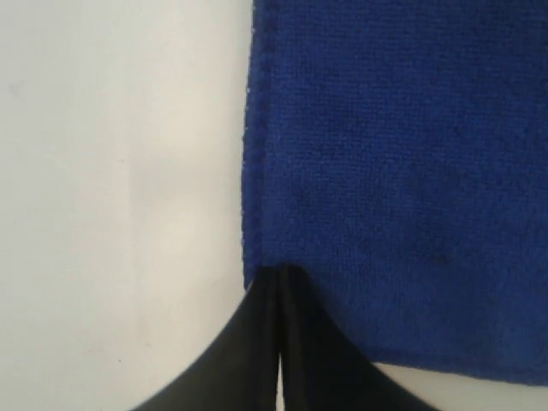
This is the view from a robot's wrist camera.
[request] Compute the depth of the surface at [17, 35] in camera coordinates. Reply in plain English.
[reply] The distance from the camera to the surface at [17, 35] is 101 millimetres.
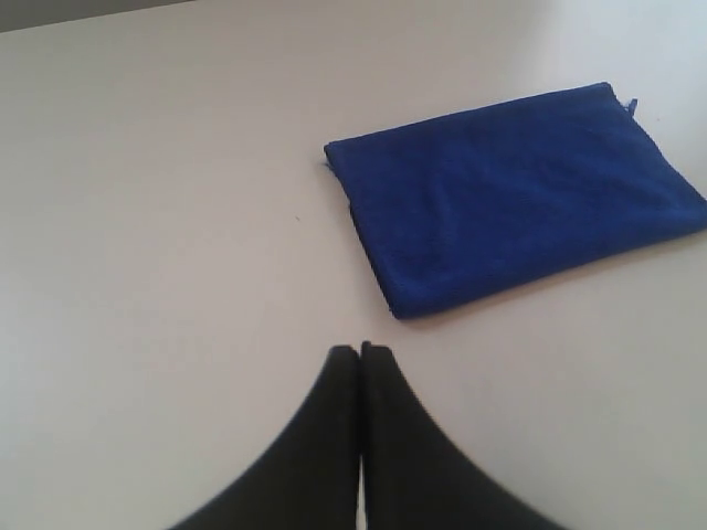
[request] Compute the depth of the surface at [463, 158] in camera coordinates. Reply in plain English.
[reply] The distance from the camera to the surface at [463, 158] is 491 millimetres.
